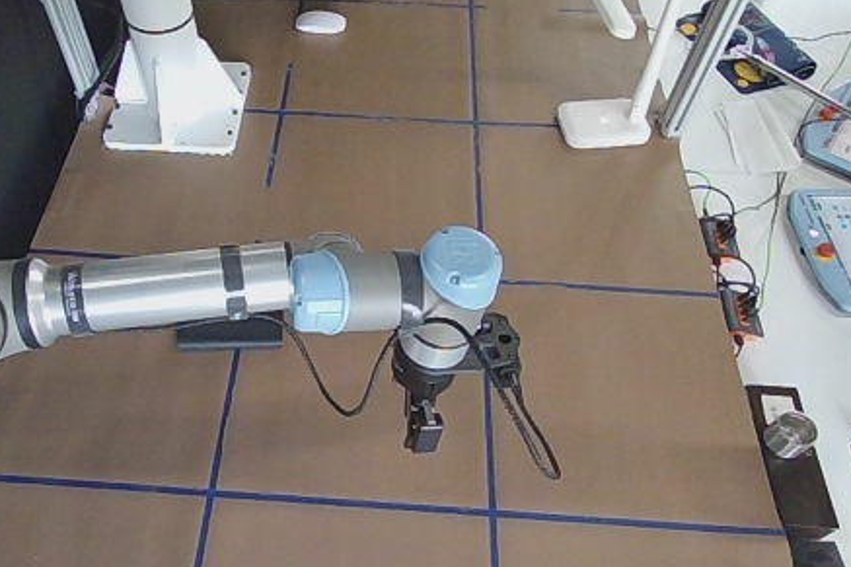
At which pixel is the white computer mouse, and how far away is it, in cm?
(320, 22), 162.8 cm
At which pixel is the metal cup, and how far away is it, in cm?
(789, 435), 108.3 cm
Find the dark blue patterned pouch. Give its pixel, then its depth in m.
(750, 34), 1.757 m
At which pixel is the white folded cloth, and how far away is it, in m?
(752, 135), 1.584 m
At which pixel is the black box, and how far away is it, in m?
(799, 486), 1.069 m
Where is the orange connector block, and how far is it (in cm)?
(737, 291), 130.0 cm
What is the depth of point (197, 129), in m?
1.432
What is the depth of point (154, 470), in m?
1.042
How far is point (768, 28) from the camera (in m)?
1.771
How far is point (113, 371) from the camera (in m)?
1.137
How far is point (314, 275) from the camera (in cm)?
64.5
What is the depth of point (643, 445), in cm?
106.6
